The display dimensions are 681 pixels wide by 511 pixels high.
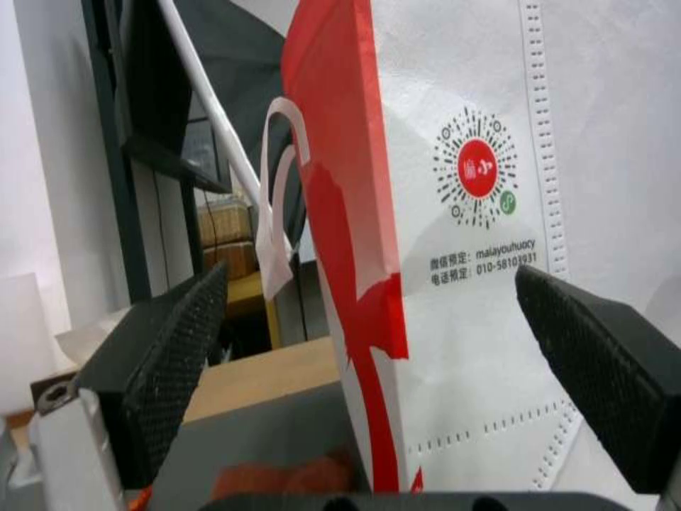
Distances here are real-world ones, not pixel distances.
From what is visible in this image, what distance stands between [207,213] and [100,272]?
1.33 metres

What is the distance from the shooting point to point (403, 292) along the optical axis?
0.594 ft

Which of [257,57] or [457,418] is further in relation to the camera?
[257,57]

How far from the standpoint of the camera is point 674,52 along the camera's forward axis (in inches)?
7.45

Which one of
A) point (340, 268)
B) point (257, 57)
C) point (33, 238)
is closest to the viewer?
point (340, 268)

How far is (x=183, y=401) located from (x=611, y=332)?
0.353 ft

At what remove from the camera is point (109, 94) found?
0.86m

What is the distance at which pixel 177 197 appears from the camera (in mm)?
1306

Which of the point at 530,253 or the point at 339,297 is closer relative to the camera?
the point at 530,253

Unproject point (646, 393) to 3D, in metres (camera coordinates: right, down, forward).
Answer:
(0.065, 0.022, 0.073)

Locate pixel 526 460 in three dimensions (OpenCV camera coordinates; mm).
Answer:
(110, 90, 203)

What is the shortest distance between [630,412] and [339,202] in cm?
16.7

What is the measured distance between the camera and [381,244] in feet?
0.58

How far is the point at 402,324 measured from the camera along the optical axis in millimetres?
182

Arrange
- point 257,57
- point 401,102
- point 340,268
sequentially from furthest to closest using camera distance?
point 257,57, point 340,268, point 401,102

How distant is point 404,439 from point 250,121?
96.6 cm

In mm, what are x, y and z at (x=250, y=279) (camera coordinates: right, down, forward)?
(-582, 109, 2269)

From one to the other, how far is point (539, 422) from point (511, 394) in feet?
0.08

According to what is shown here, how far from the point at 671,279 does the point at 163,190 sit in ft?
4.11

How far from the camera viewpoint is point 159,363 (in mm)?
76

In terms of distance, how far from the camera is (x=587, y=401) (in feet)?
0.30

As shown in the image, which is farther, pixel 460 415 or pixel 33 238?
pixel 33 238

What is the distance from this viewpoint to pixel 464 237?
186mm
